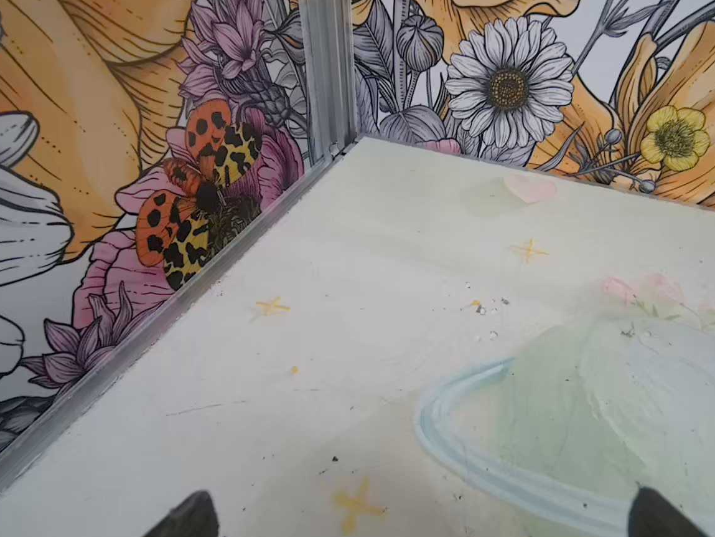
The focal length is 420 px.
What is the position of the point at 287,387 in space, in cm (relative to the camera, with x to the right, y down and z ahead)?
(-3.7, 6.2, 24.3)

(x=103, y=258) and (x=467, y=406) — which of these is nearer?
(x=467, y=406)

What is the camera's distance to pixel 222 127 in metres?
0.379

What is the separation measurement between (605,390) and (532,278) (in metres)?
0.094

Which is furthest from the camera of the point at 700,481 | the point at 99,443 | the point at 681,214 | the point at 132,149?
the point at 681,214

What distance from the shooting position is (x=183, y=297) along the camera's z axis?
0.369 metres

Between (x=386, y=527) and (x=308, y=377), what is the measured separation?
0.089 m

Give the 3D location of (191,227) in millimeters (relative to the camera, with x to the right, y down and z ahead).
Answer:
(-132, -31, 375)

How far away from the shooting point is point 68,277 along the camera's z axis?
0.963 ft

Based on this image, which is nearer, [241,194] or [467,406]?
[467,406]

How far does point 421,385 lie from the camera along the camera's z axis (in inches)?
9.26

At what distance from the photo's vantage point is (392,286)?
0.974 feet

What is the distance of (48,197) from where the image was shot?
0.893ft

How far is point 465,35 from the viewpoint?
1.349 feet

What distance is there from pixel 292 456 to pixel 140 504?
66 mm

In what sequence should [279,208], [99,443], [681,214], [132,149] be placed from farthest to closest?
1. [279,208]
2. [681,214]
3. [132,149]
4. [99,443]

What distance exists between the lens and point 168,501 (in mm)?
204

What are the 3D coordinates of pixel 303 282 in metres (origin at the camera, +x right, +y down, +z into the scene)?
(-0.035, 0.010, 0.305)

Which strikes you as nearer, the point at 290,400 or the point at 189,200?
the point at 290,400

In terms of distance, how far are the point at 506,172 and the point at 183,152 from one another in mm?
287

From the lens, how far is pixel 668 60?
33.5cm

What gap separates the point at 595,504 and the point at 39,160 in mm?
334

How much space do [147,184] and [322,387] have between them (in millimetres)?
192
